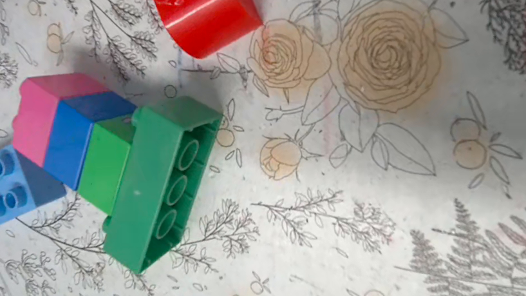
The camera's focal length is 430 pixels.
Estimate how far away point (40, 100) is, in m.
0.182
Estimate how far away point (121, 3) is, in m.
0.198
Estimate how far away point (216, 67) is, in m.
0.185
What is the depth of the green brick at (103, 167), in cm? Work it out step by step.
Physical span ≈ 3.4 cm
Opposite edges: (93, 203), (117, 118)
Span in the image = √((117 − 93)² + (203 − 118)²) = 88 px
Depth = focal length × physical span ÷ span in the image = 430 × 3.4 ÷ 88 = 16.6 cm
